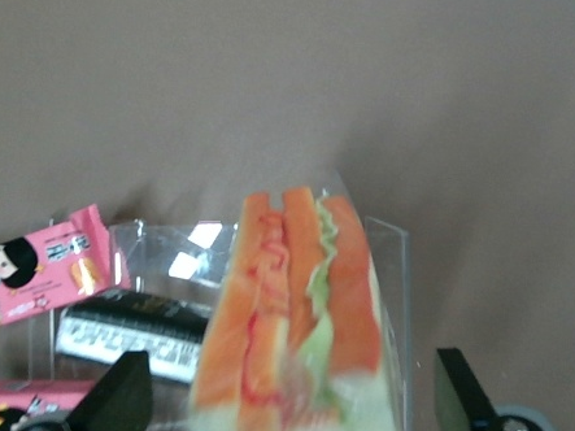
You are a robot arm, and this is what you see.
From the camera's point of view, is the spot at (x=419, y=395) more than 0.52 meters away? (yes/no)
No.
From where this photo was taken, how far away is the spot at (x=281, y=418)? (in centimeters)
Approximately 12.6 centimeters.
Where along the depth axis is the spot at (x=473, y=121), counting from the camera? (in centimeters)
Estimated at 36.1 centimeters.
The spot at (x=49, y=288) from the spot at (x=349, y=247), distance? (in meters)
Roughly 0.230 meters.
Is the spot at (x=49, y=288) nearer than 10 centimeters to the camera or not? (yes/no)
No.
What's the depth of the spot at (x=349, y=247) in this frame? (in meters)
It's roughly 0.169 meters from the lens.
